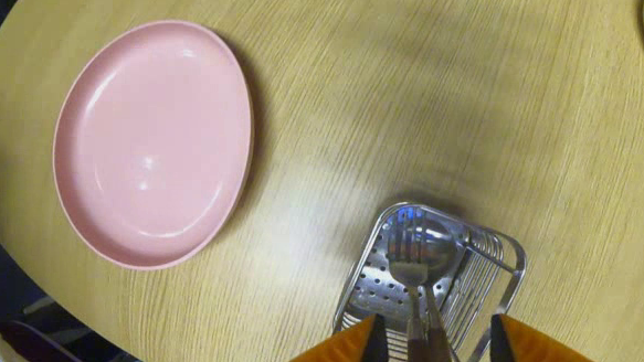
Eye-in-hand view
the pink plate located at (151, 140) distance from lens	274 millimetres.
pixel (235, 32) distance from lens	273 millimetres.
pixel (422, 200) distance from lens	245 millimetres.
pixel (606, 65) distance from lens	225 millimetres.
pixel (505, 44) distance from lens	241 millimetres.
